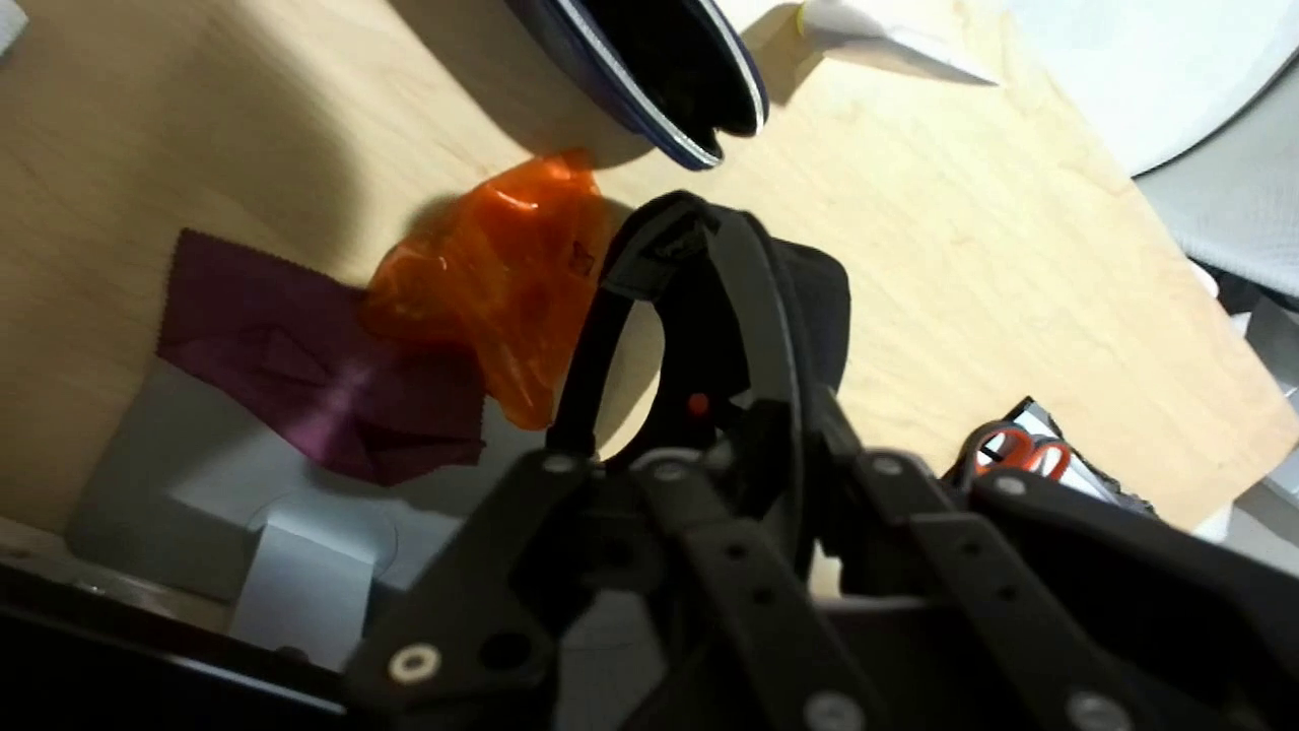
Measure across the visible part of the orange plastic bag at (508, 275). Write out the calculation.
Physical span ≈ 12.0 cm
Opposite edges: (462, 345), (588, 156)
Span in pixels = √((588 − 462)² + (345 − 156)²) = 227 px
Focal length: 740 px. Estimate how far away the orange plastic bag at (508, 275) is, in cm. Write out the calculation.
Distance = focal length × physical span / span in pixels = 740 × 12.0 / 227 = 39.1 cm
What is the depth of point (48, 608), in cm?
24.8
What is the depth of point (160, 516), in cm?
42.8
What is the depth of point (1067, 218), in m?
0.474
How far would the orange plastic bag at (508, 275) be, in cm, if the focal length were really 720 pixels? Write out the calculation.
Distance = focal length × physical span / span in pixels = 720 × 12.0 / 227 = 38.1 cm
